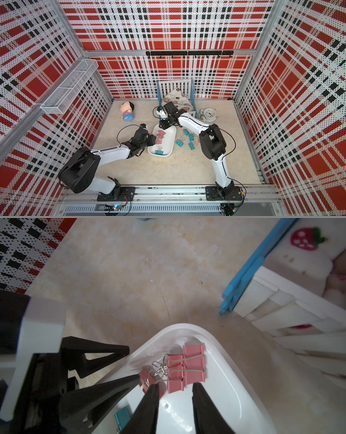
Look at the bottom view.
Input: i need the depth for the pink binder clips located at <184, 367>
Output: approx. 182 mm
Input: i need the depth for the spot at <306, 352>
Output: approx. 137 mm
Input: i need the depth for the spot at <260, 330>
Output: approx. 174 mm
